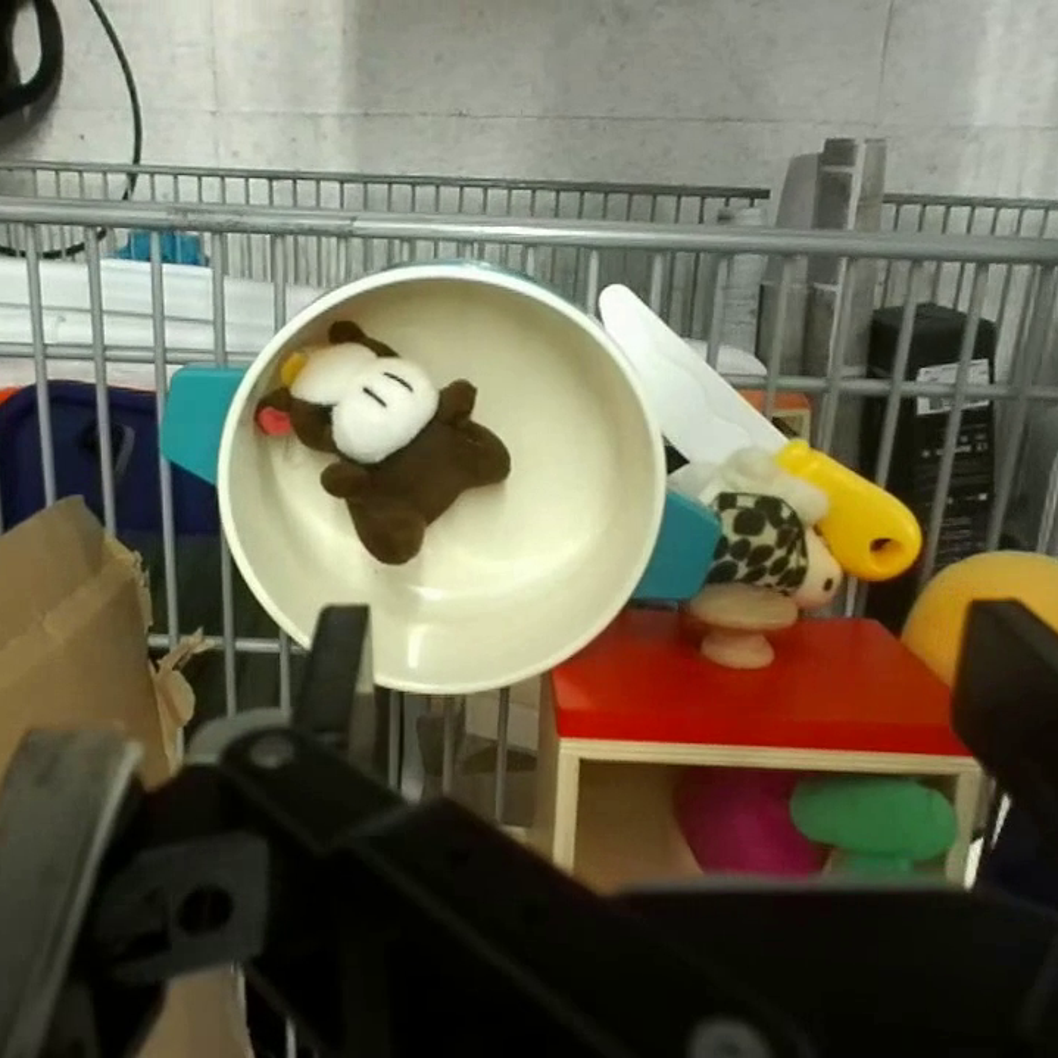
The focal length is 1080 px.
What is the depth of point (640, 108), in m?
1.009
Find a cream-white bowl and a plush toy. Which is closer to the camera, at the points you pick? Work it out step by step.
Cream-white bowl: pixel (514, 586), depth ≈ 34.9 cm
Plush toy: pixel (356, 402), depth ≈ 31.2 cm
Depths: 31.2 < 34.9
Closer to the camera: plush toy
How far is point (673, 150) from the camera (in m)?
1.018
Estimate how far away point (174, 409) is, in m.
0.304
